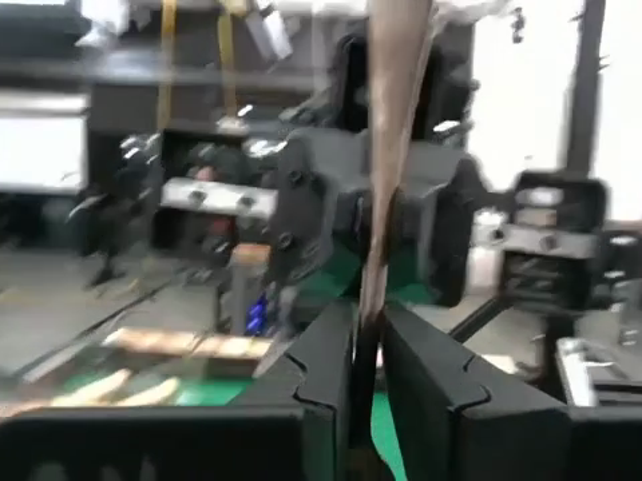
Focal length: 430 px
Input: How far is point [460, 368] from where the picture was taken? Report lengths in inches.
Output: Approx. 2.7 in.
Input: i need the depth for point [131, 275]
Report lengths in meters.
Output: Approx. 4.386 m.
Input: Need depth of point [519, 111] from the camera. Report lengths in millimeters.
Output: Approx. 4283 mm.
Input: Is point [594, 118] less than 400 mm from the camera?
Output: No.
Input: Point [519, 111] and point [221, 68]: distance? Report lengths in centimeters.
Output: Approx. 293.3 cm.
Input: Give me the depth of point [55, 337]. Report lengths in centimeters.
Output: Approx. 282.3 cm.
